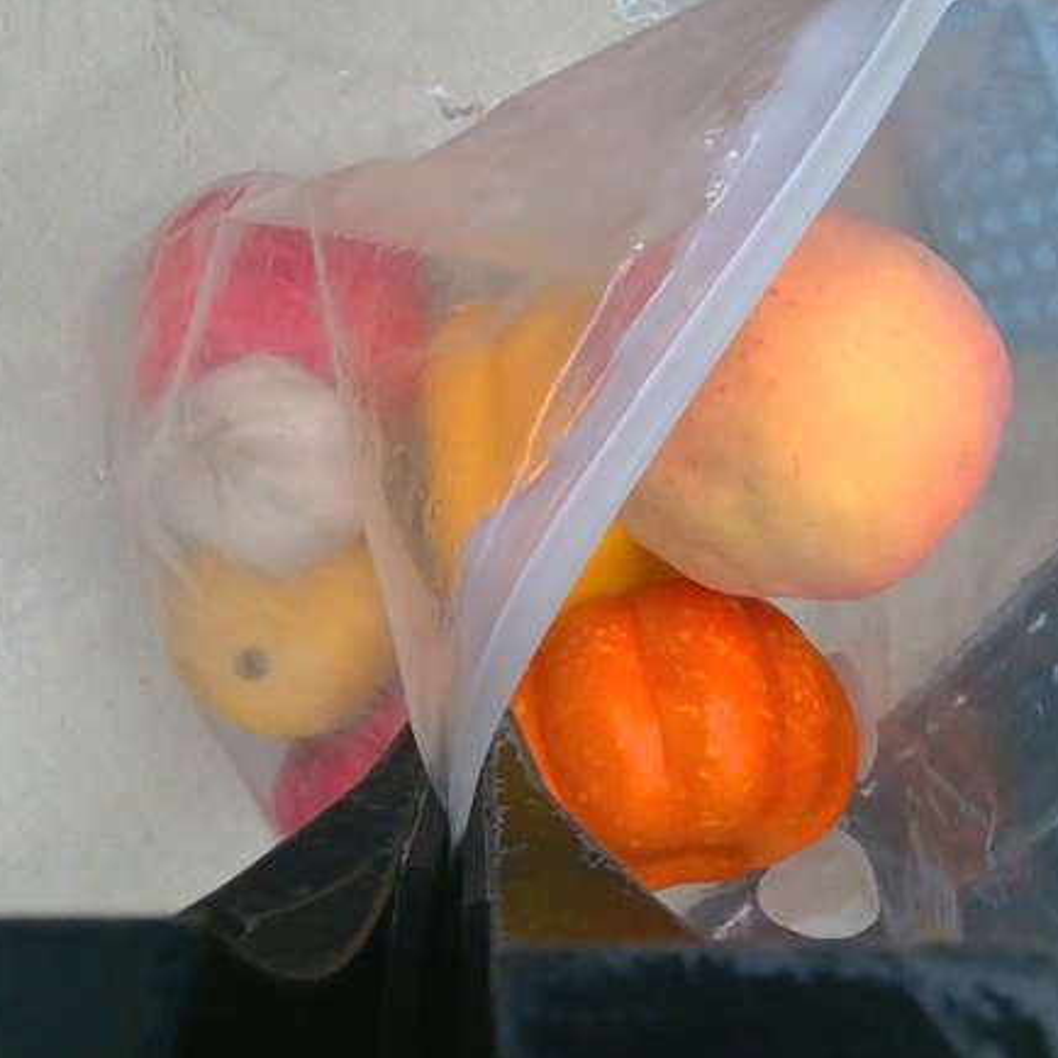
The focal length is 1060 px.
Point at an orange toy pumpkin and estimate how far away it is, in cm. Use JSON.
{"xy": [686, 715], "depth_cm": 19.4}
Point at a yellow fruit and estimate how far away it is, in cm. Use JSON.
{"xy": [276, 637], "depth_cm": 23.0}
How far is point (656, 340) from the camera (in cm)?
10.2
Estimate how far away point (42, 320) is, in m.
0.298
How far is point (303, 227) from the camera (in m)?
0.241
